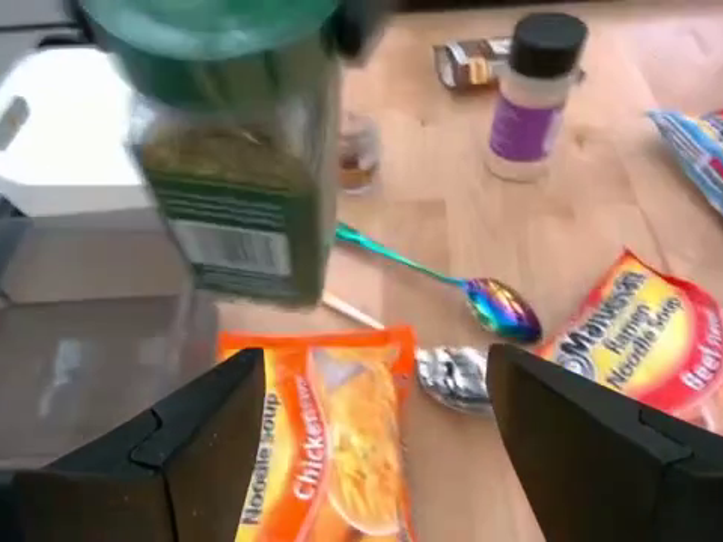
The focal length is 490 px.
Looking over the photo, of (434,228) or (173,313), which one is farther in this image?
(434,228)

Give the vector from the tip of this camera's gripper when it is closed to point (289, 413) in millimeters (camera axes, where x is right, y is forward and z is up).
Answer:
(-41, 146, -55)

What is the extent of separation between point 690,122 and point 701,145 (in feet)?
0.068

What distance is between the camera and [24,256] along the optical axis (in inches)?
14.15

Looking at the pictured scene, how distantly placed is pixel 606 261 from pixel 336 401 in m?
0.212

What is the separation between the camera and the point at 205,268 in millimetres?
131

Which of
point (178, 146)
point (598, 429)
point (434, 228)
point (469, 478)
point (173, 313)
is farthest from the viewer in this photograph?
point (434, 228)

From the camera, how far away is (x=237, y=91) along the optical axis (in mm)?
82

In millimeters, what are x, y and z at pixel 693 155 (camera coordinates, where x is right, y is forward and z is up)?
(234, 360, 82)

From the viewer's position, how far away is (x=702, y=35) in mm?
487

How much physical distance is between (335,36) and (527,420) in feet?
0.255

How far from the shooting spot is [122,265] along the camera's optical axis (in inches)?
13.96

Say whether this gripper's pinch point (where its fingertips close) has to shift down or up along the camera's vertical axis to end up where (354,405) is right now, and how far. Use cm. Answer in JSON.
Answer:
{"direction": "down", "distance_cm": 5.1}

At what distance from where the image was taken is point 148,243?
366mm

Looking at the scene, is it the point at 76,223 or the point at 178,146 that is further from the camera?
the point at 76,223

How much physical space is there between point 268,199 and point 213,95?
2.7 centimetres

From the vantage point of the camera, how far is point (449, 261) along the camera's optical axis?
0.349 m

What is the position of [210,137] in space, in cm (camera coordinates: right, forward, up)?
(-3.0, 9.3, 2.6)

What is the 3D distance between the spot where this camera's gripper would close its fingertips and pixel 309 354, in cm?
17.9

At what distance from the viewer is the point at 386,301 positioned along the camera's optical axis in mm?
332

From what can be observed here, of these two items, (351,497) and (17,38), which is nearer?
(351,497)

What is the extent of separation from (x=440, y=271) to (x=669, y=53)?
0.335 metres

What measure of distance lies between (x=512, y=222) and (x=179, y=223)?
11.65 inches

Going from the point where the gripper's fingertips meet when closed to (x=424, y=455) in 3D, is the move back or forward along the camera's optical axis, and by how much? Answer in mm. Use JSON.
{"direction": "forward", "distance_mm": 163}

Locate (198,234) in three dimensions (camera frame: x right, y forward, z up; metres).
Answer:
(-0.040, 0.117, 0.009)

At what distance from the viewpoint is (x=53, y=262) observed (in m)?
0.357

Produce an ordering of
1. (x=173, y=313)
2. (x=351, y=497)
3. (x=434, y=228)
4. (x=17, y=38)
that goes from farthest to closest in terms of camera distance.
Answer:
(x=17, y=38) → (x=434, y=228) → (x=173, y=313) → (x=351, y=497)
